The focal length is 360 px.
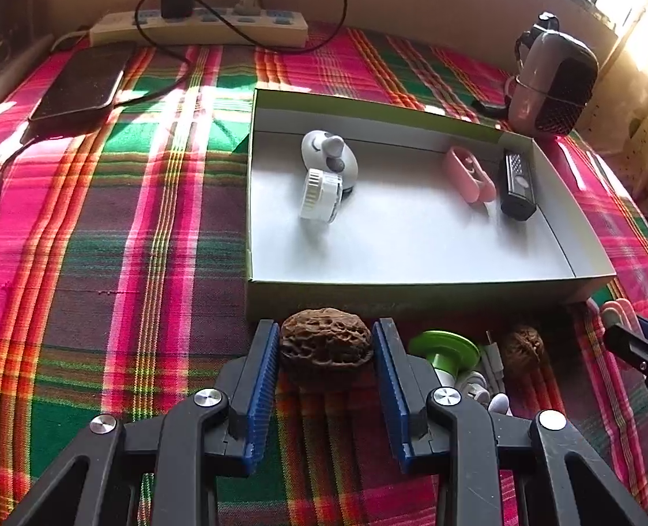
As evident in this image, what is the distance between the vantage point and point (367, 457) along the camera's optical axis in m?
0.133

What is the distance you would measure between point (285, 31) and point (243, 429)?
15.29 inches

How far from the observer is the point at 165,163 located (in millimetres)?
202

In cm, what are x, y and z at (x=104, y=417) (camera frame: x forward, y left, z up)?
(6.7, 5.2, -3.8)

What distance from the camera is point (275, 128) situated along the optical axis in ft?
0.767

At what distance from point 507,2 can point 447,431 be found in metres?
0.634

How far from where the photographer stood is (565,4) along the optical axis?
402mm

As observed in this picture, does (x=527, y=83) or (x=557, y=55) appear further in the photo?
(x=527, y=83)

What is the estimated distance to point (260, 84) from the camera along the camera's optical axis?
273 millimetres

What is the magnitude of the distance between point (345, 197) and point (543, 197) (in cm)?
17.7

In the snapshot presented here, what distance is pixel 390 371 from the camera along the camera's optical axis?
0.301ft

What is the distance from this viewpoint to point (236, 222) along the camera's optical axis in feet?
0.623

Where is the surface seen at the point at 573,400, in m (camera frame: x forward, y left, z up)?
(0.165, -0.150, -0.086)

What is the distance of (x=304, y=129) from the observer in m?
0.237

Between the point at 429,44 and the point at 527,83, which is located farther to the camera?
the point at 429,44

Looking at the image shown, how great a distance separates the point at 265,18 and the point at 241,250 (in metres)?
0.313

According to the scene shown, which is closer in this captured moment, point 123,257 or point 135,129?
point 123,257
